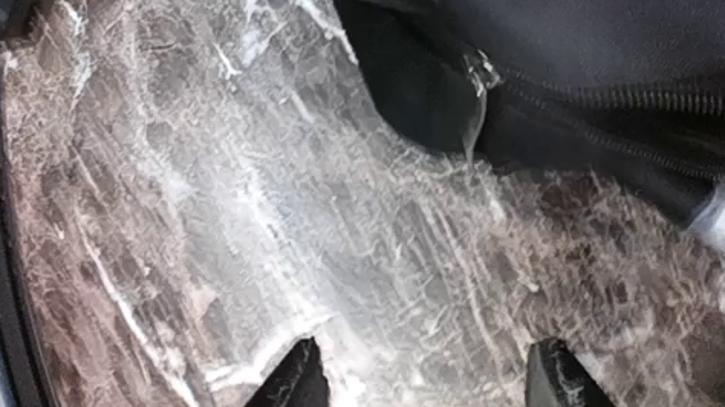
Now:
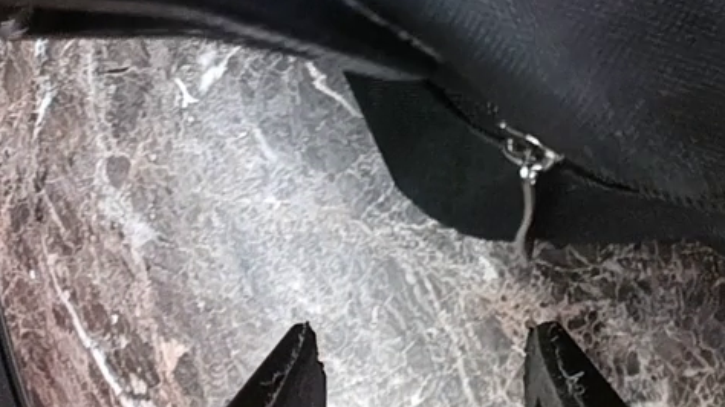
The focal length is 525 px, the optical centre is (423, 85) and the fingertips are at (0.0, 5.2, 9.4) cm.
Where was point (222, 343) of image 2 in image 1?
[254, 286]
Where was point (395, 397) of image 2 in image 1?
[414, 327]
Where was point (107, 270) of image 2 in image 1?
[142, 225]
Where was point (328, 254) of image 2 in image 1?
[357, 201]
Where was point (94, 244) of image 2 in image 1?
[130, 202]
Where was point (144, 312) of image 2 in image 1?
[178, 263]
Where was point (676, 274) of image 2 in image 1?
[657, 216]
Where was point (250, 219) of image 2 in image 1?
[287, 173]
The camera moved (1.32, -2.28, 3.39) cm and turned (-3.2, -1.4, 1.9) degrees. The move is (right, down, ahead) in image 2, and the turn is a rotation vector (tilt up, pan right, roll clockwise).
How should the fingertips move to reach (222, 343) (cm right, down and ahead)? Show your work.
Match in image 1: (254, 286)
Lens distortion: too large to triangulate
Depth by eye ≈ 17.2 cm
Right of the camera ≈ -7.6 cm
Down from the camera ≈ 9.8 cm
Offset = (right, down, depth) − fingertips = (-7.6, 9.8, 17.2) − (0.0, 5.2, 9.4) = (-7.6, 4.6, 7.8) cm
If I closed now, would that point be between the fingertips? no
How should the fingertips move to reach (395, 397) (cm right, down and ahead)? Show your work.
Match in image 1: (414, 327)
Lens distortion: too large to triangulate
Depth by eye ≈ 15.2 cm
Right of the camera ≈ -0.9 cm
Down from the camera ≈ 10.3 cm
Offset = (right, down, depth) − fingertips = (-0.9, 10.3, 15.2) − (0.0, 5.2, 9.4) = (-0.9, 5.1, 5.8) cm
If I closed now, would that point be between the fingertips? no
